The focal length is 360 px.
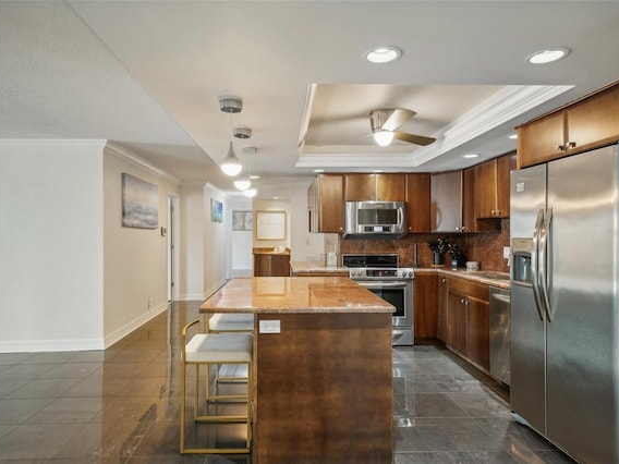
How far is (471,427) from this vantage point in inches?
98.6

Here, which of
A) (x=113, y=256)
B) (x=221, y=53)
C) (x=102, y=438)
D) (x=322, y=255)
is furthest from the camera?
(x=322, y=255)

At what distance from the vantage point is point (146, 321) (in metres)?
5.14

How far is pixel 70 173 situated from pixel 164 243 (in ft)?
7.01

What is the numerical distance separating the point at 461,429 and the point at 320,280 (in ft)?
4.87

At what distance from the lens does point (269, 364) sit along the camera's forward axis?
2.05m

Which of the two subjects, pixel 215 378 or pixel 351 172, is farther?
pixel 351 172

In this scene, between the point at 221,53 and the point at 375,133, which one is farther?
the point at 375,133

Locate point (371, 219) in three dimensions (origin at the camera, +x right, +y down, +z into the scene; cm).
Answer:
(80, -16, 476)

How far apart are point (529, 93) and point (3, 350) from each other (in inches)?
214

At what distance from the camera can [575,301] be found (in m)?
2.10

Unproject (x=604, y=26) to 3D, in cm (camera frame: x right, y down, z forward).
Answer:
(120, -84, 152)

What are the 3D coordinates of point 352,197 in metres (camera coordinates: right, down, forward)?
(0.57, -0.46, 4.85)

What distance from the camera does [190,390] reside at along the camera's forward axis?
117 inches

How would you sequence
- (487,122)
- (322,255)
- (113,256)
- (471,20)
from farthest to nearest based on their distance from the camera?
1. (322,255)
2. (113,256)
3. (487,122)
4. (471,20)

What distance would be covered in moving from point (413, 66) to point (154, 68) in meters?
1.31

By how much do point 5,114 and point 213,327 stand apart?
2.60 meters

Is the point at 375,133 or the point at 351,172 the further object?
the point at 351,172

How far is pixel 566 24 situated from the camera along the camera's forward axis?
1.49 metres

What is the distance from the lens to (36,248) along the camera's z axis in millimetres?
3899

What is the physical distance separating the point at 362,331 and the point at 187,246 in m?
5.47

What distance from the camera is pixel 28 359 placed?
12.0ft

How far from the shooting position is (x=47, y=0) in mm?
1586
